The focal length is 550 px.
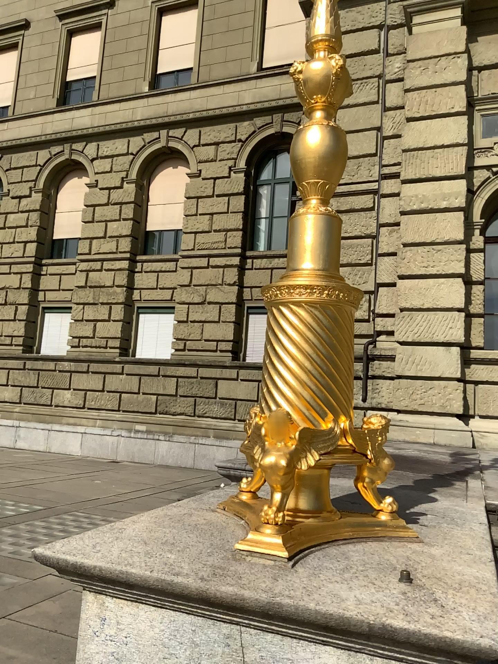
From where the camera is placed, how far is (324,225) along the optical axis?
7.25ft

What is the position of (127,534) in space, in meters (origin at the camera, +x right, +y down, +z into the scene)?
(-0.44, 0.76, 2.02)

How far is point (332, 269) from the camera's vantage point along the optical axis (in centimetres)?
224

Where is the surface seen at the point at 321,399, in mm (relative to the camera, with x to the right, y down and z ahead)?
(284, 288, 2131)

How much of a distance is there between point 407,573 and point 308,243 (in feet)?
4.05

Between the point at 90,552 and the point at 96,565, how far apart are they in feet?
0.28

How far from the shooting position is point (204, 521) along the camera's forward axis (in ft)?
7.29

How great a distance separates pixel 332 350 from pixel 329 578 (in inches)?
33.4

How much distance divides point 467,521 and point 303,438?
105cm

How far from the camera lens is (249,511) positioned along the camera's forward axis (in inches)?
90.2

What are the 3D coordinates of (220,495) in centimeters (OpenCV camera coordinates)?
(-13, 83, 269)

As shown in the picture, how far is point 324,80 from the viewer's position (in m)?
2.40

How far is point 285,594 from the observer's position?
5.07 ft

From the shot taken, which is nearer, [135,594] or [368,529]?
[135,594]

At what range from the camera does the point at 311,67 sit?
2424mm

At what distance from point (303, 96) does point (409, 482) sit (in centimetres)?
223

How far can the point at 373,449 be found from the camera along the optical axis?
2285 mm

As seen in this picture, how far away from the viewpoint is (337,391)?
2166 mm

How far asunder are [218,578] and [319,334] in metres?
0.96
